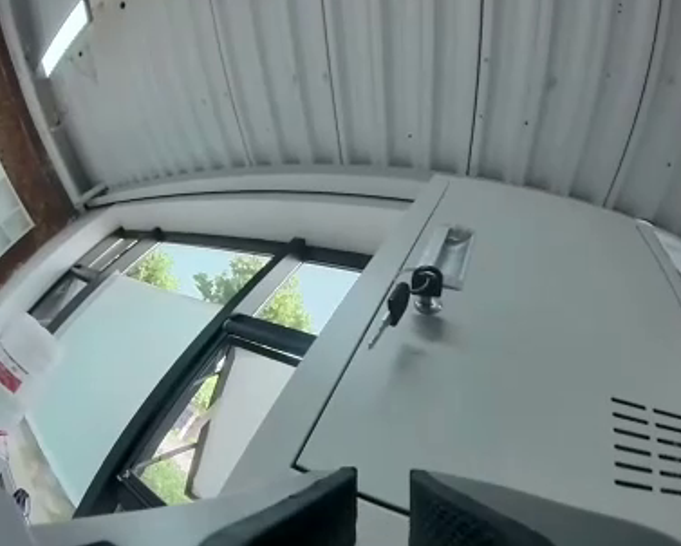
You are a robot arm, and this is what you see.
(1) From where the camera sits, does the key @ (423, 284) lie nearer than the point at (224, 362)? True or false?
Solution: True
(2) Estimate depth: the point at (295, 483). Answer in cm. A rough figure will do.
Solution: 8 cm
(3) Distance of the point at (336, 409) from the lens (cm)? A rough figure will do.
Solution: 14 cm
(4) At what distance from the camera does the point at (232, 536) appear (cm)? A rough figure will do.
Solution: 4 cm
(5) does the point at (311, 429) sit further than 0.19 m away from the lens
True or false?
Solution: False
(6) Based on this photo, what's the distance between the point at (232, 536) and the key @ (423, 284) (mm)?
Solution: 170 mm
